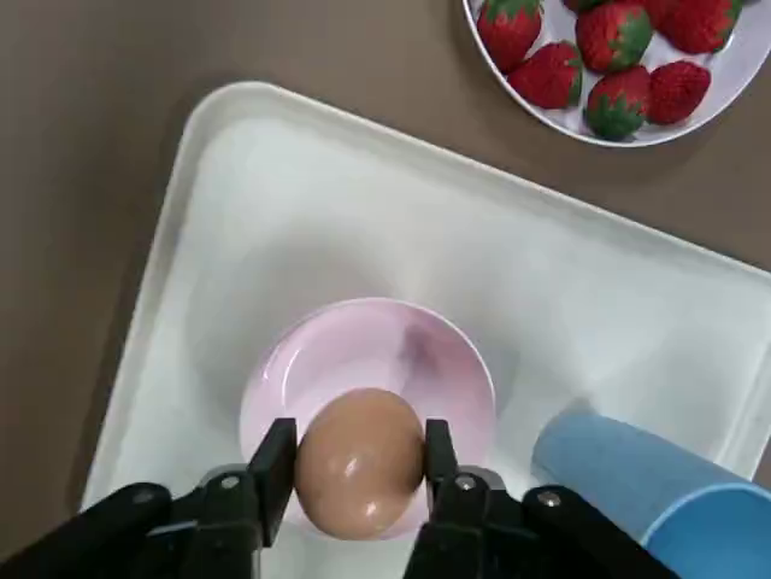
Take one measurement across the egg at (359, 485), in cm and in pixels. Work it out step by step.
Actual span ~ 4.4 cm
Endpoints: (359, 390), (359, 539)
Apparent span = 539 - 390 = 149 px
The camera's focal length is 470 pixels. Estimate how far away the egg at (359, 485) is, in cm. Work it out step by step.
Distance from the camera = focal length * actual span / apparent span = 470 * 4.4 / 149 = 13.9 cm
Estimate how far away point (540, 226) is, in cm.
26.2
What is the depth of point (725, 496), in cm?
20.2
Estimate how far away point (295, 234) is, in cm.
24.3
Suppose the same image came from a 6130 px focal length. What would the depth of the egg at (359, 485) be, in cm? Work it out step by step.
Distance from the camera = focal length * actual span / apparent span = 6130 * 4.4 / 149 = 181.0 cm
